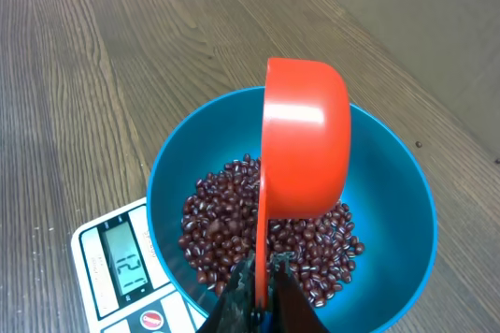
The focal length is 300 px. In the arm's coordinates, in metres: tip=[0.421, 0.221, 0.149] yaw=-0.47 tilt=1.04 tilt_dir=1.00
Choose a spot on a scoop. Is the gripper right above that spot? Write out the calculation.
Scoop: pixel (305, 147)
Going straight down, the gripper lands at: (234, 328)
Gap right in the picture ≈ 0.006 m
Gap up in the picture ≈ 0.032 m
Picture right, in the arm's axes = (cos(yaw), sin(yaw)) = (cos(-0.47), sin(-0.47)) = (0.892, -0.453)
Picture up, in the arm's axes = (-sin(yaw), cos(yaw)) = (0.453, 0.892)
Move = gap right × picture right + gap up × picture up = 0.006 × (0.892, -0.453) + 0.032 × (0.453, 0.892) = (0.020, 0.026) m
Target = tip + move = (0.421, 0.221) + (0.020, 0.026) = (0.441, 0.247) m
Distance to move = √(0.020² + 0.026²) = 0.033 m
Lined up (within 0.02 m)? 0.033 ≥ 0.02, so no
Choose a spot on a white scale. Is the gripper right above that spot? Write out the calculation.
White scale: pixel (135, 303)
Going straight down, the gripper lands at: (234, 328)
Gap right in the picture ≈ -0.070 m
Gap up in the picture ≈ 0.012 m
Picture right, in the arm's axes = (cos(yaw), sin(yaw)) = (cos(-0.47), sin(-0.47)) = (0.892, -0.453)
Picture up, in the arm's axes = (-sin(yaw), cos(yaw)) = (0.453, 0.892)
Move = gap right × picture right + gap up × picture up = -0.070 × (0.892, -0.453) + 0.012 × (0.453, 0.892) = (-0.057, 0.042) m
Target = tip + move = (0.421, 0.221) + (-0.057, 0.042) = (0.364, 0.263) m
Distance to move = √((-0.057)² + 0.042²) = 0.071 m
Lined up (within 0.02 m)? 0.071 ≥ 0.02, so no
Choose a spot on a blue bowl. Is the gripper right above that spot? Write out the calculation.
Blue bowl: pixel (388, 197)
Going straight down, the gripper lands at: (234, 328)
Gap right in the picture ≈ 0.097 m
Gap up in the picture ≈ 0.076 m
Picture right, in the arm's axes = (cos(yaw), sin(yaw)) = (cos(-0.47), sin(-0.47)) = (0.892, -0.453)
Picture up, in the arm's axes = (-sin(yaw), cos(yaw)) = (0.453, 0.892)
Move = gap right × picture right + gap up × picture up = 0.097 × (0.892, -0.453) + 0.076 × (0.453, 0.892) = (0.121, 0.024) m
Target = tip + move = (0.421, 0.221) + (0.121, 0.024) = (0.542, 0.245) m
Distance to move = √(0.121² + 0.024²) = 0.123 m
Lined up (within 0.02 m)? 0.123 ≥ 0.02, so no
